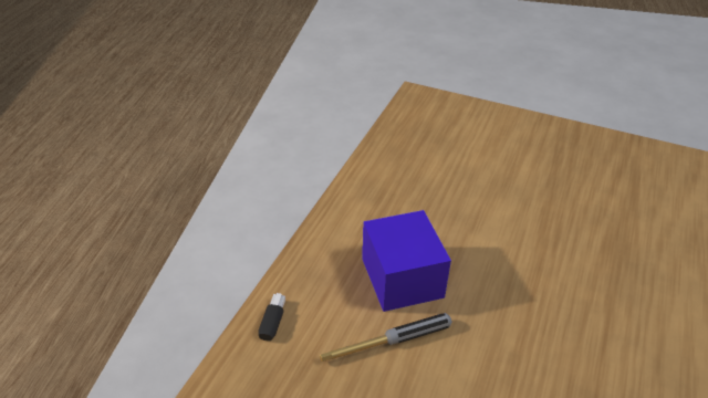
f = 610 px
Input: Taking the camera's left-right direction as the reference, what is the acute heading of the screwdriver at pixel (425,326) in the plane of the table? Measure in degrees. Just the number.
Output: 20
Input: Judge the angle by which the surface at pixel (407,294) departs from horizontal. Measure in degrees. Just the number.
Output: 90
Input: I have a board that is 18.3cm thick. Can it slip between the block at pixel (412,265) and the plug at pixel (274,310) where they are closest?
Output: no
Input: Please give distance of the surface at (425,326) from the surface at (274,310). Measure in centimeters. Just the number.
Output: 14.5
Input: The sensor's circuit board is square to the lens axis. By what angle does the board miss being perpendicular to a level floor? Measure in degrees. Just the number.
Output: 42
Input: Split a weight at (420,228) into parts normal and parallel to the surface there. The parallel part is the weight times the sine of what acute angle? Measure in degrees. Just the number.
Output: 0
